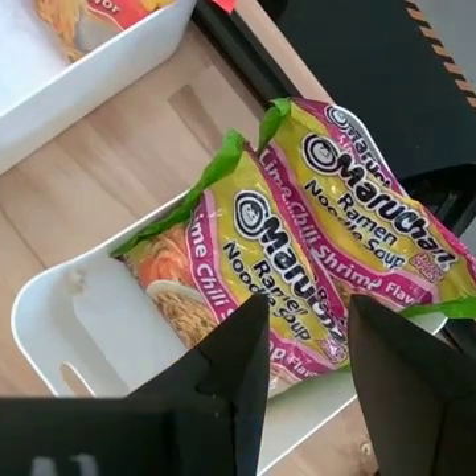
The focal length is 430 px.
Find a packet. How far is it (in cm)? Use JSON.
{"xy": [384, 246], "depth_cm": 21.4}
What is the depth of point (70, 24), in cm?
22.2
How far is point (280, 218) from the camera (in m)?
0.201
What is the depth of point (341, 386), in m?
0.226
